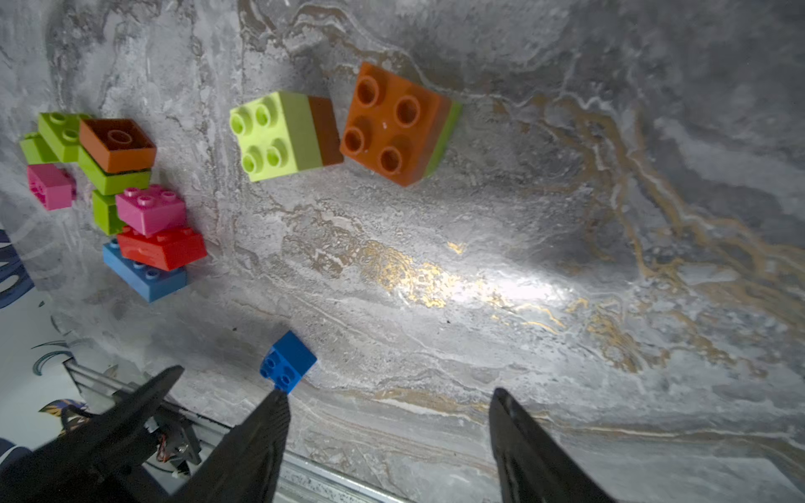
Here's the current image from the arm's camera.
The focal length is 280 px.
Side to side, the width of the square lime green brick at pixel 272,126 is about 36 mm.
From the look of it, the blue lego brick at pixel 152,281 is 239 mm from the camera.
The square lime green brick at pixel 272,126 is at a depth of 123 mm.
